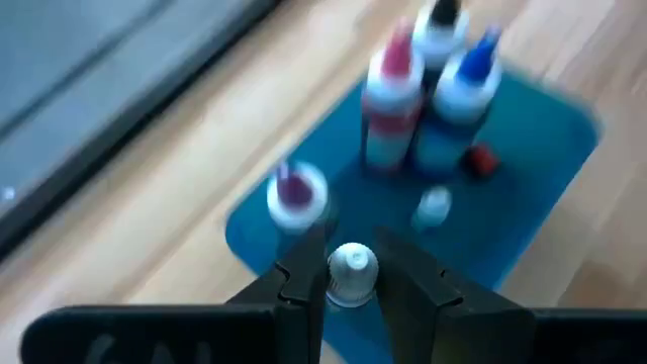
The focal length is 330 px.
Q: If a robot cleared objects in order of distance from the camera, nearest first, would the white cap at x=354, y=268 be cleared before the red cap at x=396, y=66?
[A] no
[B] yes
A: B
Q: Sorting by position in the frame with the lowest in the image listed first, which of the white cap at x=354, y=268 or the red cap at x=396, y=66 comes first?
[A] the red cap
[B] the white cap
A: B
